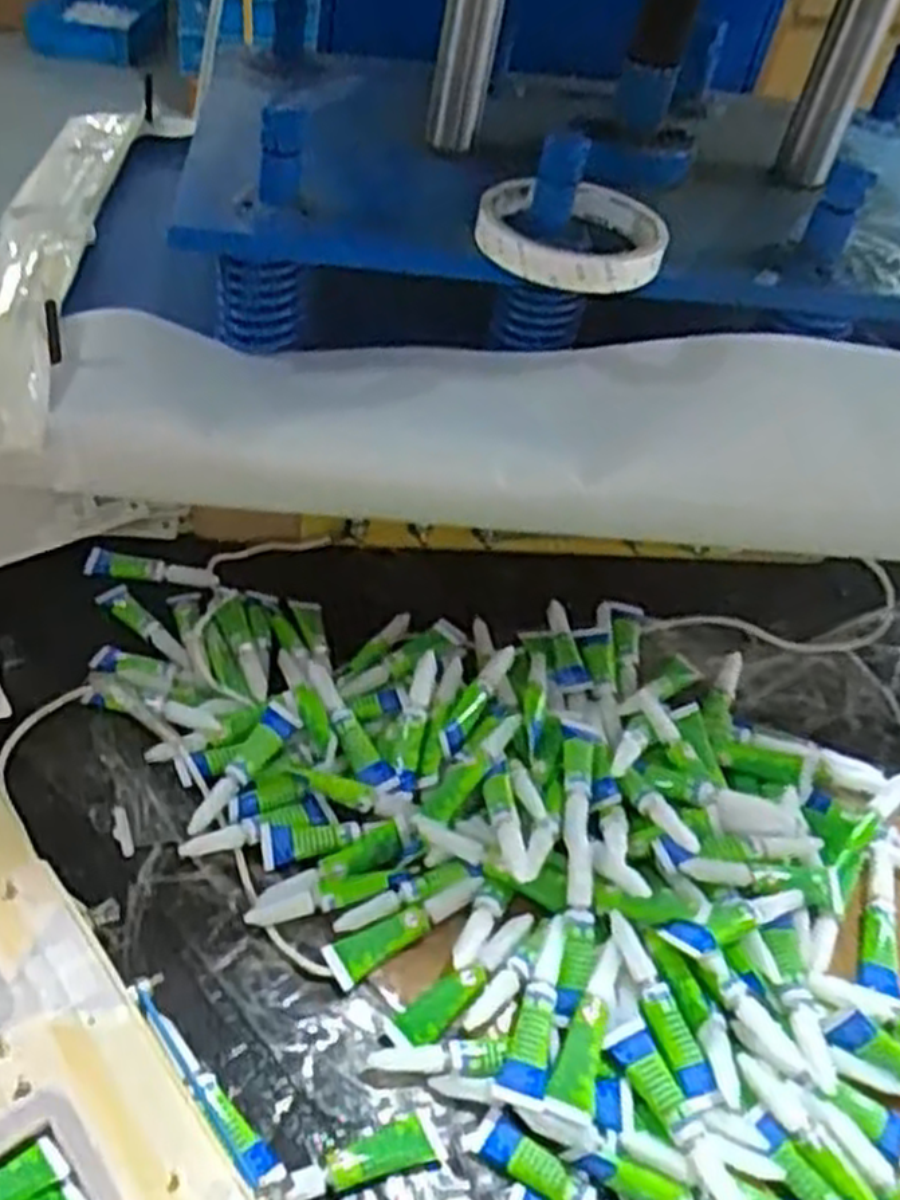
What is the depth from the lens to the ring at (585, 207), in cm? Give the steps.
Edges: (476, 213), (664, 256)
Real span across the line of sight ≈ 9.4 cm
Apparent span = sqrt((664 - 476)^2 + (256 - 213)^2) = 193 px
Focal length ≈ 1060 px
Distance = focal length * real span / apparent span = 1060 * 9.4 / 193 = 51.6 cm
